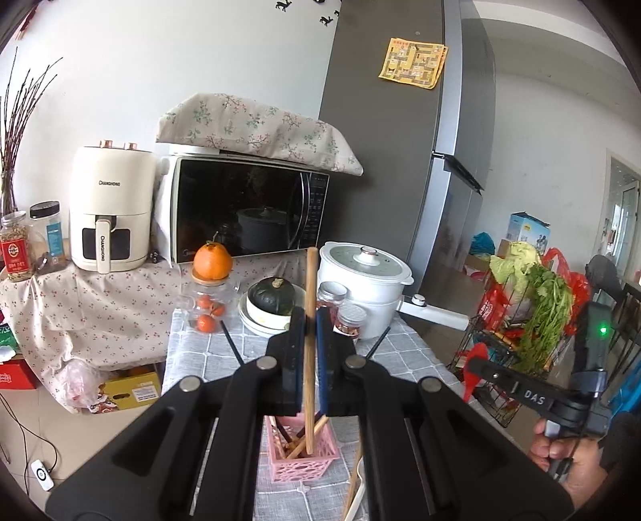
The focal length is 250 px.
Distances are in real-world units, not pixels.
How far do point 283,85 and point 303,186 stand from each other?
511 mm

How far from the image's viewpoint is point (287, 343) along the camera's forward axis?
0.299ft

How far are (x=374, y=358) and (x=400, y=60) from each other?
0.951 meters

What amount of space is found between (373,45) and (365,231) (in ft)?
2.531

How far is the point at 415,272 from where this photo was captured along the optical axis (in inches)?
29.06

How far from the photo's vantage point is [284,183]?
635 millimetres

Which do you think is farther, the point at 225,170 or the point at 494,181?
the point at 494,181

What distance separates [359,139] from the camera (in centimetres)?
83.8

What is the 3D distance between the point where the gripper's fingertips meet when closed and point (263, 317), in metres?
0.393

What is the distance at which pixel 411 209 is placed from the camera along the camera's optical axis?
727mm

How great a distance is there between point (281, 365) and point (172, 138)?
17.42 inches

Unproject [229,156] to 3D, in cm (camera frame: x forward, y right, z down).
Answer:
(50.9, -18.2, -21.8)

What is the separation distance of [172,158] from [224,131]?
5.26 inches

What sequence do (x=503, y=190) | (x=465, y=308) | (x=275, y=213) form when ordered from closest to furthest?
(x=275, y=213), (x=465, y=308), (x=503, y=190)

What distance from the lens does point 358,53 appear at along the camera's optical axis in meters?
0.762

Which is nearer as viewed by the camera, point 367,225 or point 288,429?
point 288,429

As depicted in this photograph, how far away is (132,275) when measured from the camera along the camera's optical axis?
0.482 meters

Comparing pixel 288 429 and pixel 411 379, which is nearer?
pixel 288 429

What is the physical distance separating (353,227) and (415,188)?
28.2 cm

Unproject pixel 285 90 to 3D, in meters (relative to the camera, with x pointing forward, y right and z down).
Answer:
(0.839, -0.099, -0.652)

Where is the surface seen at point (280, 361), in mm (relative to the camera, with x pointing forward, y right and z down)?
(82, -11, 39)

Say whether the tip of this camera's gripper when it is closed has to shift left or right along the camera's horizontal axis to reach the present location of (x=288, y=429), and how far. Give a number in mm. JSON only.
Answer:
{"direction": "left", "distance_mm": 28}

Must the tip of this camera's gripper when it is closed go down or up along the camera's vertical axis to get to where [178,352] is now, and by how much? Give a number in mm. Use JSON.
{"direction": "down", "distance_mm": 167}

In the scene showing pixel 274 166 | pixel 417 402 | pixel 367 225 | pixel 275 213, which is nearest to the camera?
pixel 417 402

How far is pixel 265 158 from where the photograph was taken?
0.583m

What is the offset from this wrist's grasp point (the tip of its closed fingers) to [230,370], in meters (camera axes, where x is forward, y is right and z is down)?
(0.279, -0.149, 0.188)

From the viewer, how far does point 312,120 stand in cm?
60.1
